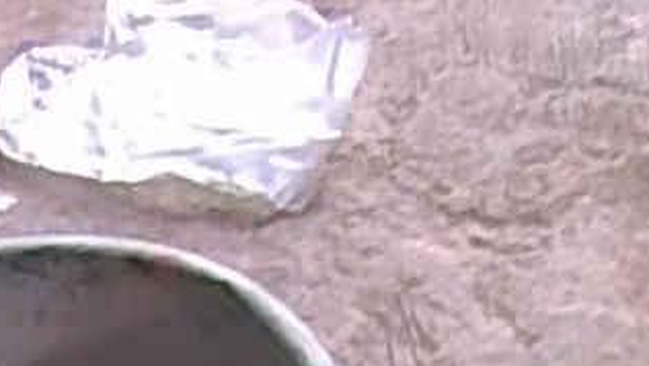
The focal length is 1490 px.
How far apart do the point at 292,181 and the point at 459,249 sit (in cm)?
10.4

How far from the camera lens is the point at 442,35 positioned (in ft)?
3.31

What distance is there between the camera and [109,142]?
0.90 m

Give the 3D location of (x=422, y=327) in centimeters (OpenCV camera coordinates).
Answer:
(5.1, 7.6, 77.5)

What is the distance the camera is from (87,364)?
24.03 inches

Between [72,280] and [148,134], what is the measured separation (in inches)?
12.19

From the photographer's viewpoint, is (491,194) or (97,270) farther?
(491,194)

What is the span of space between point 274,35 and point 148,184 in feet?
0.51

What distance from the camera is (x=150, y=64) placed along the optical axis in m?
0.96

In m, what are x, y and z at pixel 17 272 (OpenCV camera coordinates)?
(-0.120, 0.035, 0.593)

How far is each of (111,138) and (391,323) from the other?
23.1 cm

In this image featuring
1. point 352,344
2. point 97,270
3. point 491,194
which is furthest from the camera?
point 491,194

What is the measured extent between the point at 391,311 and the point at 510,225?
0.11 metres

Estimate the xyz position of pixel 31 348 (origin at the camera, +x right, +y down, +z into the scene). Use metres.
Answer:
(-0.117, 0.066, 0.608)

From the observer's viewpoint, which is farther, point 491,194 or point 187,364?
point 491,194

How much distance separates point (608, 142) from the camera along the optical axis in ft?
2.97

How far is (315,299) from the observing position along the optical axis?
79.2 centimetres

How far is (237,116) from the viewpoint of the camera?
2.973ft

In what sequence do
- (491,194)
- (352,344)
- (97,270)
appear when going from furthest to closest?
(491,194) → (352,344) → (97,270)

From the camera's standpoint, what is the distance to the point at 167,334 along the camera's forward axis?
603mm

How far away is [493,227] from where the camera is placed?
84.8 cm

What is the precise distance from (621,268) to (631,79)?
195 millimetres
